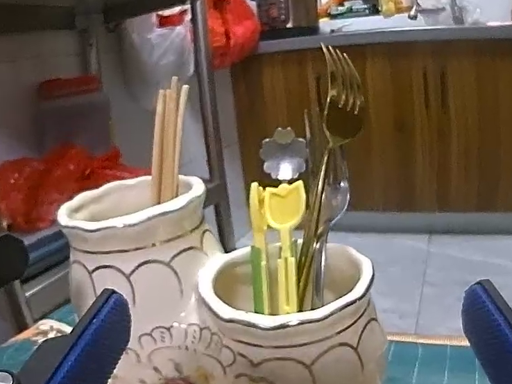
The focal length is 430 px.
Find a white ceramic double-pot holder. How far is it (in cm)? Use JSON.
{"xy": [242, 360], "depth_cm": 16.5}
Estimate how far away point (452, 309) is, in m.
1.13
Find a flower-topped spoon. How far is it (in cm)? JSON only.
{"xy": [284, 151], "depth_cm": 23.8}
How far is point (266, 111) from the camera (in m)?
1.72
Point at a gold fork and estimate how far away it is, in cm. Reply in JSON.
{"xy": [343, 104], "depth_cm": 22.6}
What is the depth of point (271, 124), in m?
1.72
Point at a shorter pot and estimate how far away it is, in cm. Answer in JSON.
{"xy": [291, 326], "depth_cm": 15.7}
